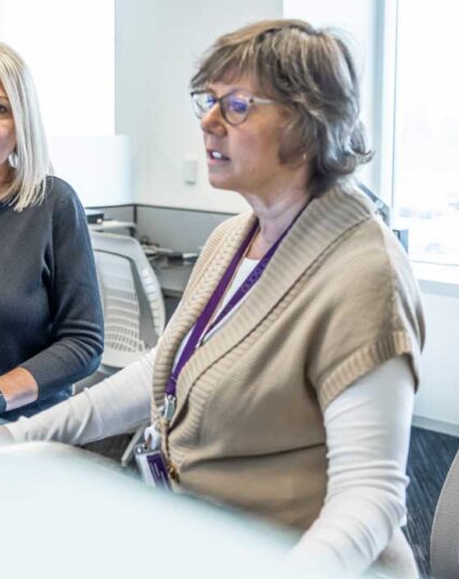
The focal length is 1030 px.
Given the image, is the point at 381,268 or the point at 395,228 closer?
the point at 381,268

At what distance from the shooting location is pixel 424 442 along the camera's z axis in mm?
4121

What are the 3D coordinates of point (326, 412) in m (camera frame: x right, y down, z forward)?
(0.10, 0.13, 1.08)

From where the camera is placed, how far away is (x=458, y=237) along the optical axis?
4.36 m

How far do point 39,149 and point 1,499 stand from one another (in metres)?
1.28

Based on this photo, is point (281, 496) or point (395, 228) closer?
point (281, 496)

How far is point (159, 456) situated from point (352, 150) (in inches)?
17.2

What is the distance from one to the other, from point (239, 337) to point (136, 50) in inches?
150

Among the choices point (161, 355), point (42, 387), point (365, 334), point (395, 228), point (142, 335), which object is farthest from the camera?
point (395, 228)

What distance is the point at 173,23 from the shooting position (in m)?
4.55

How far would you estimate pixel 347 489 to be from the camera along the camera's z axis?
1.04 meters

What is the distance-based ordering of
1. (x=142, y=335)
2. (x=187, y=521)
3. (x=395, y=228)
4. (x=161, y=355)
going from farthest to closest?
1. (x=395, y=228)
2. (x=142, y=335)
3. (x=161, y=355)
4. (x=187, y=521)

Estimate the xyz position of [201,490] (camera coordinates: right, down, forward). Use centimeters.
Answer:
(-3, 23, 117)

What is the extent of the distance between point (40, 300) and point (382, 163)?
3114 millimetres

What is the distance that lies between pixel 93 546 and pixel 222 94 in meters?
0.85

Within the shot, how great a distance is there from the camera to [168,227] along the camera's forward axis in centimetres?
462

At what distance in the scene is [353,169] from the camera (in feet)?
4.11

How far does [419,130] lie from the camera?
4.44 meters

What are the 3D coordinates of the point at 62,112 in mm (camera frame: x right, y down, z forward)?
(-1004, -1062, 6173)

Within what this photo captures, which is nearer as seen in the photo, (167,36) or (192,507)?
(192,507)

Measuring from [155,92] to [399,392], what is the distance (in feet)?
12.4

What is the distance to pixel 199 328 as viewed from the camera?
4.10 feet

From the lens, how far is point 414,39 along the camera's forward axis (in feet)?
14.5
